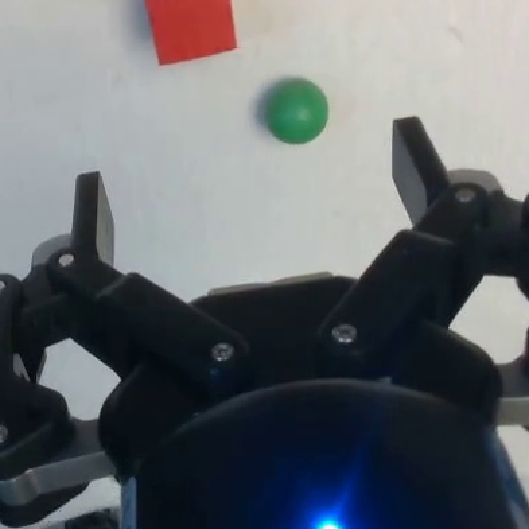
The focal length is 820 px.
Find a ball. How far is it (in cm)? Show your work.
Location: (298, 112)
Edges: (272, 134), (315, 85)
Size in the image = √((315 − 272)² + (134 − 85)²) = 65 px
Physical size ≈ 4.3 cm
Depth = focal length × physical size ÷ size in the image = 820 × 4.3 ÷ 65 = 54.2 cm
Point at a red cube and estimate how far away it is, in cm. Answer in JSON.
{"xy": [189, 3], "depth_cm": 48.4}
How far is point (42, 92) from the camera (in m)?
0.580
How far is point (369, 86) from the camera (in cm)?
57.6
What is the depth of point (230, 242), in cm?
67.1
